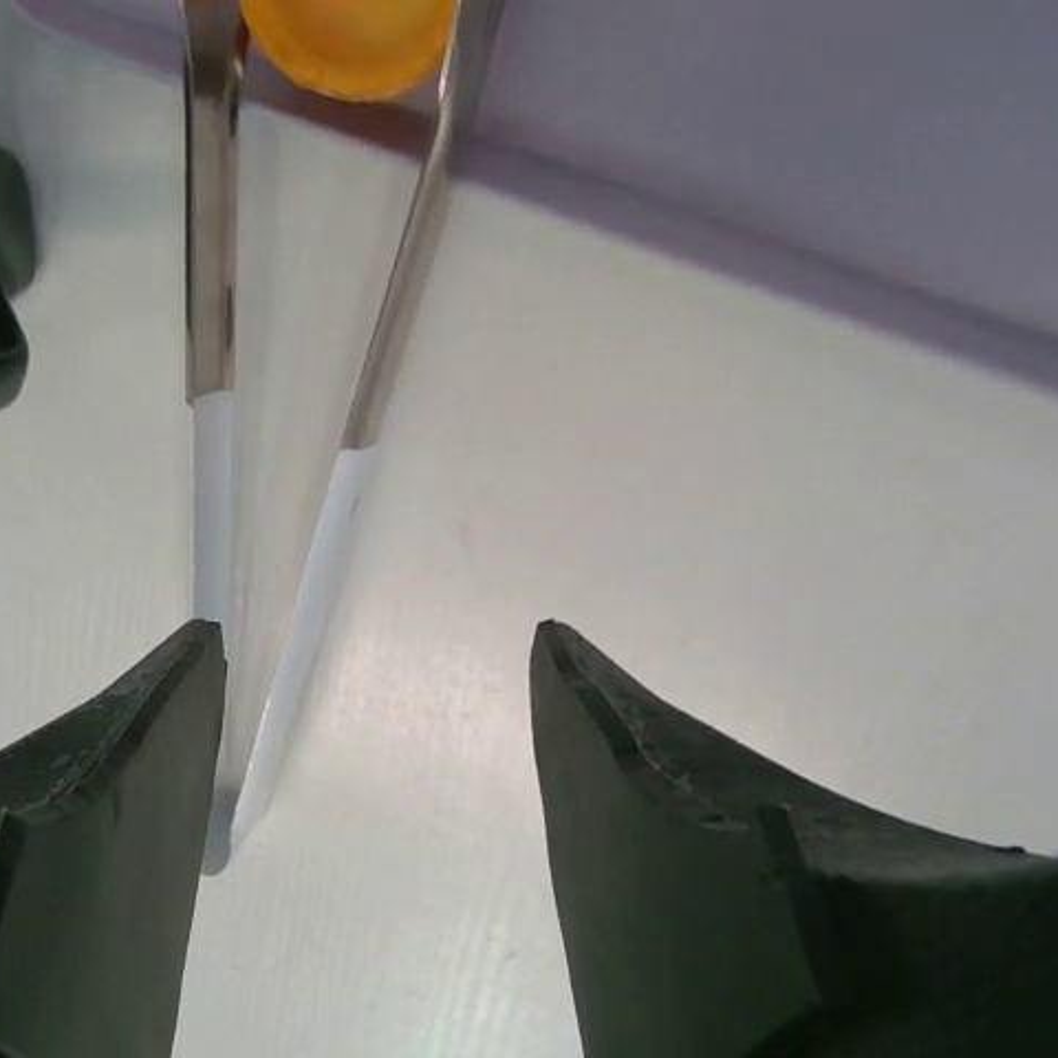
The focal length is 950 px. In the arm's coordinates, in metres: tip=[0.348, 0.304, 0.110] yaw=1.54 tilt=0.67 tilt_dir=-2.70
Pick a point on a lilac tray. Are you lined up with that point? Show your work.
Lilac tray: pixel (1008, 175)
Spot straight below the gripper: (519, 480)
Error right in the image ≈ 0.097 m
Error up in the image ≈ 0.072 m
Image right, in the arm's axes = (cos(yaw), sin(yaw)) = (cos(1.54), sin(1.54)) = (0.031, 1.000)
Image up, in the arm's axes = (-sin(yaw), cos(yaw)) = (-1.000, 0.031)
Move = error right × image right + error up × image up = 0.097 × (0.031, 1.000) + 0.072 × (-1.000, 0.031) = (-0.069, 0.099) m
New position = tip + move = (0.348, 0.304) + (-0.069, 0.099) = (0.279, 0.403) m
Length of the move = √((-0.069)² + 0.099²) = 0.121 m
Lined up (within 0.02 m)? 0.121 ≥ 0.02, so no
